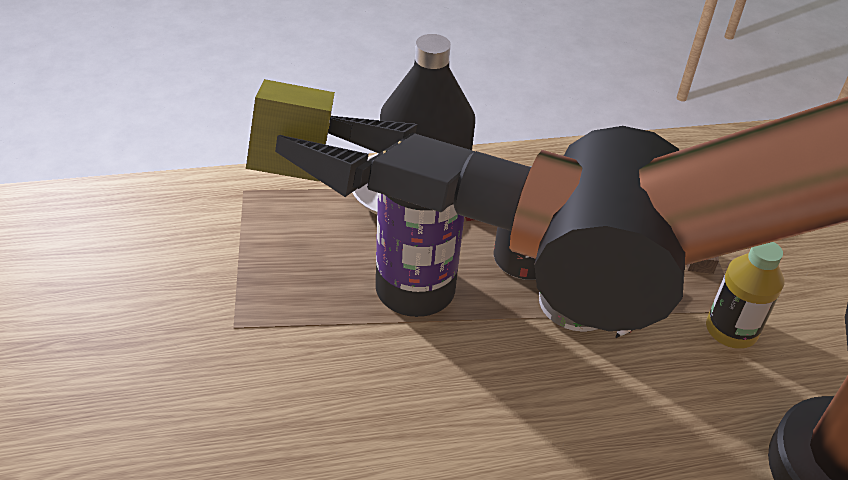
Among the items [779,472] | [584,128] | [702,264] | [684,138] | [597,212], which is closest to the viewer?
[597,212]

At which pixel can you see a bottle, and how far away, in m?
(746,297), 0.932 m

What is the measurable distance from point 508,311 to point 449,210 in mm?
167

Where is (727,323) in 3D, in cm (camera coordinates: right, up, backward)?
(31.5, -8.7, -96.6)

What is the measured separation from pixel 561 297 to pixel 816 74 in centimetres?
228.0

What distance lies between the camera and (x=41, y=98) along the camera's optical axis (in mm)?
2381

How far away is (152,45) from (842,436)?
220.4 centimetres

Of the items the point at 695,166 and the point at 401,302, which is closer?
the point at 695,166

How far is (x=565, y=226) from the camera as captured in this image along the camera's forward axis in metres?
0.644

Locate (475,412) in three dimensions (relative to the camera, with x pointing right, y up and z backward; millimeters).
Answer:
(50, -168, -910)

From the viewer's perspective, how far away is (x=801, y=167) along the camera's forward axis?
0.603 m

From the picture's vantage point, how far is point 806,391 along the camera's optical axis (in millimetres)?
951

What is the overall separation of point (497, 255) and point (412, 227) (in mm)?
171

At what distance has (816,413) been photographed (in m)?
0.889

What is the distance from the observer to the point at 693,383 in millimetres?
950

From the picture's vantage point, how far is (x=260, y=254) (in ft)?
3.418

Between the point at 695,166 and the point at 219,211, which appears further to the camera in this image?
the point at 219,211

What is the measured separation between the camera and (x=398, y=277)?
0.954 meters
